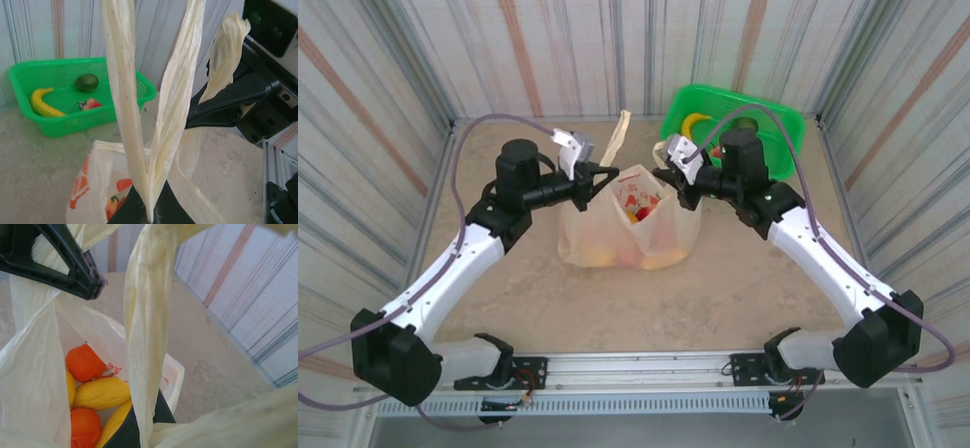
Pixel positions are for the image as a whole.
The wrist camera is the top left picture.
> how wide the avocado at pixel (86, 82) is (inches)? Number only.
3.1
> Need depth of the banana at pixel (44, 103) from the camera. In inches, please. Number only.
19.5
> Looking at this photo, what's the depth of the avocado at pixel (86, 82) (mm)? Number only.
599
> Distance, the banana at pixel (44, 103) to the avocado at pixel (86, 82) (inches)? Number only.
6.0
